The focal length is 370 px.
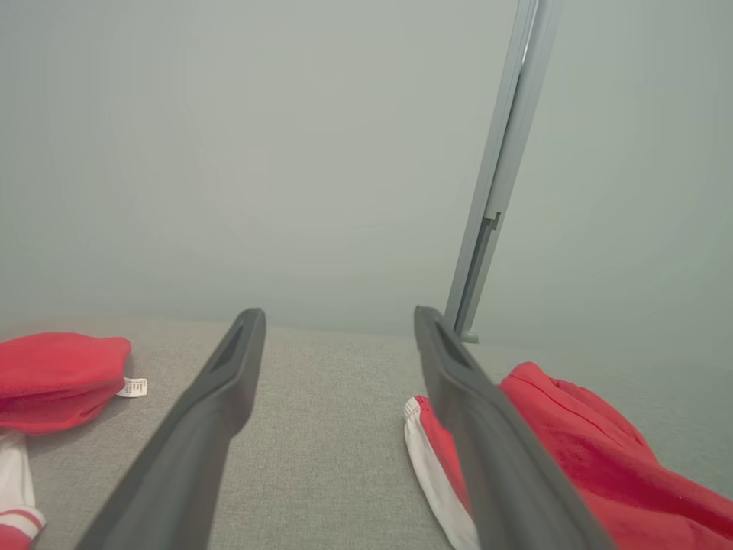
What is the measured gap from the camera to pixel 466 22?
611 mm

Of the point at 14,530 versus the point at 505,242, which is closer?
the point at 14,530

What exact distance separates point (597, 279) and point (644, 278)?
10.3 cm

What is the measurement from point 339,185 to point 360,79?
173mm

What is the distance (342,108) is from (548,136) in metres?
0.372

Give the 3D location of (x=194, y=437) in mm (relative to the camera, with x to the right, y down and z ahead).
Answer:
(-30, 29, 63)

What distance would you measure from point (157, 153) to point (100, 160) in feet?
0.324

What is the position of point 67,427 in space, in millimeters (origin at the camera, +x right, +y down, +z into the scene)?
(-213, 109, 246)

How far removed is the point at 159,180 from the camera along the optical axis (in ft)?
2.084

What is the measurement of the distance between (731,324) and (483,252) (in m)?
0.623

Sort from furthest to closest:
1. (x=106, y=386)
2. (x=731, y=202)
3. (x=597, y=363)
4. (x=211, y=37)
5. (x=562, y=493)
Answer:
(x=731, y=202), (x=211, y=37), (x=597, y=363), (x=106, y=386), (x=562, y=493)

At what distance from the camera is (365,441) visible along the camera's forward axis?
0.966 ft

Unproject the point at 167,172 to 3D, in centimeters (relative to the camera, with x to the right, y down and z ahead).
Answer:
(-34.2, -17.7, 63.2)

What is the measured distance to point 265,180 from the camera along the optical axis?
65.8cm

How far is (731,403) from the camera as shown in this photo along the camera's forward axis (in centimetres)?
44.2

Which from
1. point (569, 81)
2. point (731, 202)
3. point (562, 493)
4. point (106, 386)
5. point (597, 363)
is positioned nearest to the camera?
point (562, 493)

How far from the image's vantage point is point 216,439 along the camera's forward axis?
0.067 meters

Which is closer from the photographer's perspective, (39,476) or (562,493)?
(562,493)

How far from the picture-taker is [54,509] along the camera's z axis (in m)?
0.205

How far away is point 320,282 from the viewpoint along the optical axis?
0.736 metres

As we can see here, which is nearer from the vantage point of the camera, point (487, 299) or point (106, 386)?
point (106, 386)

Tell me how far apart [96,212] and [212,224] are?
0.668 ft

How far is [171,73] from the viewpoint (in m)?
0.582
